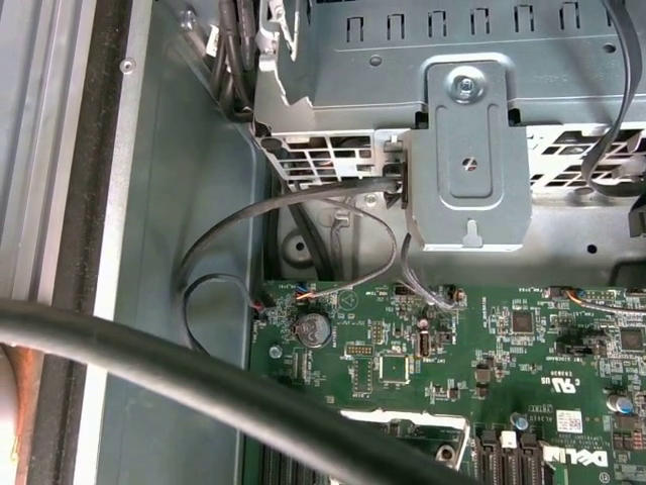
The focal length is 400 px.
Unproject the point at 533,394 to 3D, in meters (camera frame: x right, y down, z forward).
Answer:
(0.113, 0.079, 0.213)

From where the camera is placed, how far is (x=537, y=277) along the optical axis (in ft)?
0.782

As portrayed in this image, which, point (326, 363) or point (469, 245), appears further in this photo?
point (326, 363)

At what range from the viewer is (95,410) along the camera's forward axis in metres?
0.110

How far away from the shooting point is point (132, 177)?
4.78 inches

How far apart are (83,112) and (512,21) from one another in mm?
161

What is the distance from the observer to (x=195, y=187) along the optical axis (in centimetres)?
16.7

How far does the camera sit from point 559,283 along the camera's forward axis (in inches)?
9.26

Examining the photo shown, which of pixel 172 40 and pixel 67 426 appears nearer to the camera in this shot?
pixel 67 426

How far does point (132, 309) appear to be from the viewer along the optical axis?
12.8 cm

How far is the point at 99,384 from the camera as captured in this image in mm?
110

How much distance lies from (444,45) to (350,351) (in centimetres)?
15.9

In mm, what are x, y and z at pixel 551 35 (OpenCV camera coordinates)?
(91, -85, 158)

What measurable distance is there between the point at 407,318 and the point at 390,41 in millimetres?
142

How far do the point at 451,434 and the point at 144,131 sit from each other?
20.9 cm

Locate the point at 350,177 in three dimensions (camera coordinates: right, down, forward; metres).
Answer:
(0.015, -0.038, 0.218)

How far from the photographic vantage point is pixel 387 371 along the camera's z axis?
22.3 cm

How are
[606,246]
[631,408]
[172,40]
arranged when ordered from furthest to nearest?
[606,246], [631,408], [172,40]

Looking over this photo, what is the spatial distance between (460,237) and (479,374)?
101 millimetres

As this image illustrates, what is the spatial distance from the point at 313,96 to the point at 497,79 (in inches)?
2.87

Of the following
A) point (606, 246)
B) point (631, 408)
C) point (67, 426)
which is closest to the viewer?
point (67, 426)

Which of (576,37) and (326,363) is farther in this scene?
(326,363)

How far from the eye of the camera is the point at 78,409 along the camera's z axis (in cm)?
10.8
